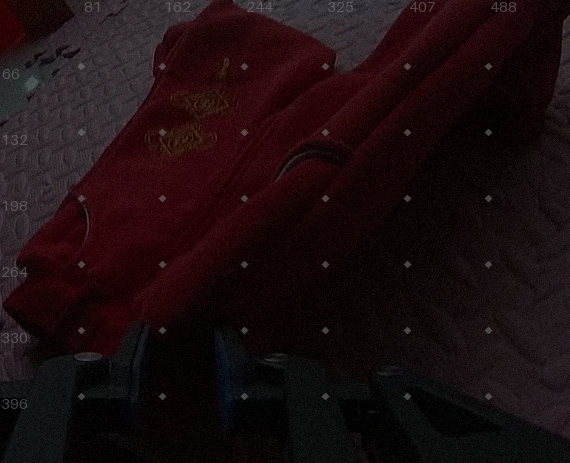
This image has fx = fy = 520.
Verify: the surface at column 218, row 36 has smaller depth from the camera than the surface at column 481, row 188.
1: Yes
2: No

2

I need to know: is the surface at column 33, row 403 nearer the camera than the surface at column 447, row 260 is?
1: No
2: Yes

2

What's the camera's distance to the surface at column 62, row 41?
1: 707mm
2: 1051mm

1

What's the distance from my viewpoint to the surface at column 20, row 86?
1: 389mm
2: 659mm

2

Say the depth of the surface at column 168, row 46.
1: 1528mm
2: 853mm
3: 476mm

3

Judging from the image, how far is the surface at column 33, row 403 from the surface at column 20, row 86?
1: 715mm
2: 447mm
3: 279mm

1

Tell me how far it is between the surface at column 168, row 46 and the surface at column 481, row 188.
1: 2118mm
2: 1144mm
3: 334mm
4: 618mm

3

